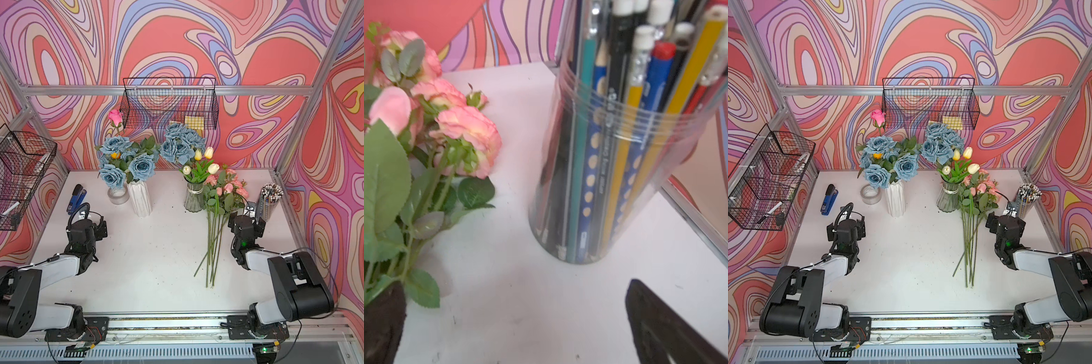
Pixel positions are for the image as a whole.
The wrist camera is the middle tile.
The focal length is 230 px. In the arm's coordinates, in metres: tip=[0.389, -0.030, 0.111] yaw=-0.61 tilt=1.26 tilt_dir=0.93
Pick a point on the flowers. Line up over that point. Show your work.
Flowers: at (465, 131)
Going straight down, the gripper lands at: (505, 344)
Gap right in the picture ≈ -0.048 m
Gap up in the picture ≈ 0.143 m
Picture right, in the arm's axes = (cos(yaw), sin(yaw)) = (cos(-0.61), sin(-0.61)) = (0.820, -0.573)
Picture up, in the arm's axes = (-sin(yaw), cos(yaw)) = (0.573, 0.820)
Move = gap right × picture right + gap up × picture up = -0.048 × (0.820, -0.573) + 0.143 × (0.573, 0.820) = (0.043, 0.145) m
Target = tip + move = (0.389, -0.030) + (0.043, 0.145) = (0.432, 0.115) m
Distance to move = √(0.043² + 0.145²) = 0.151 m
Lined up before the move (within 0.02 m)? 0.151 ≥ 0.02, so no
